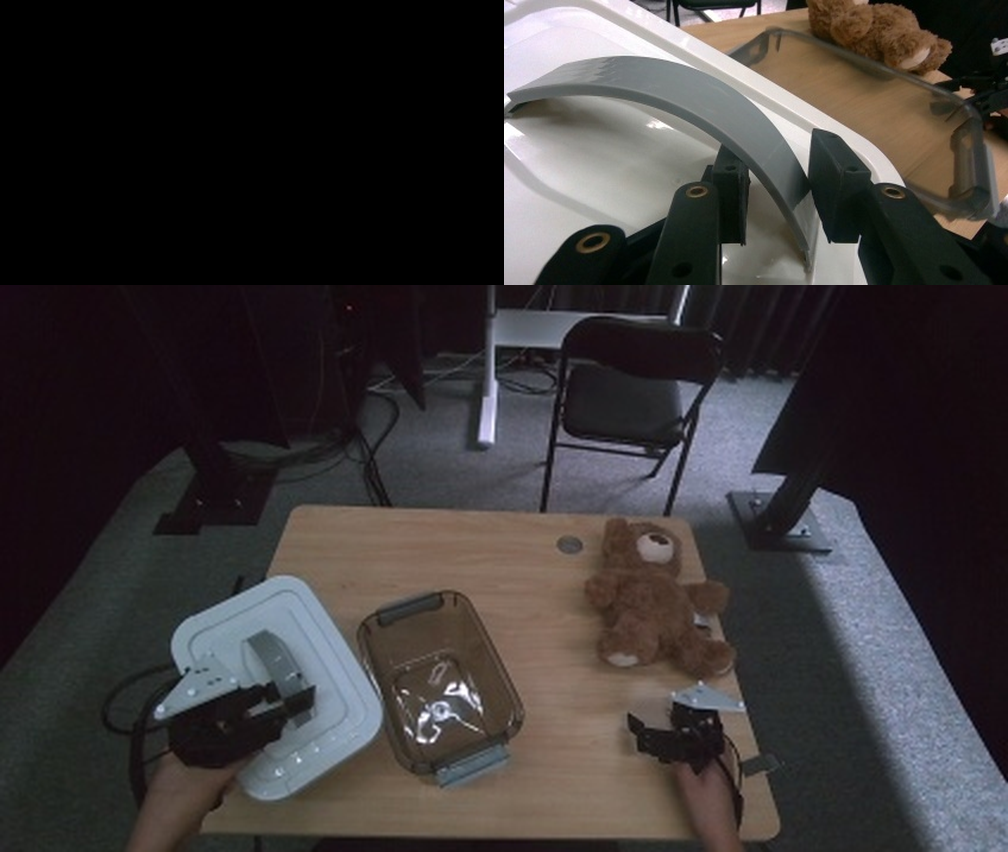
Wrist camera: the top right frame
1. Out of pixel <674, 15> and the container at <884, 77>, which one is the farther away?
pixel <674, 15>
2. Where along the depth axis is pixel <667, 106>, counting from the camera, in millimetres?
around 79 millimetres
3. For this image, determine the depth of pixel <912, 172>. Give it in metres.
around 0.358 metres
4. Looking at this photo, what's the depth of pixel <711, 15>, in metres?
around 1.924 metres
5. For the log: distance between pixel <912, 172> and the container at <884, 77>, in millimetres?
around 235 millimetres
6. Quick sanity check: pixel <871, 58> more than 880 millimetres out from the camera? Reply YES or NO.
NO
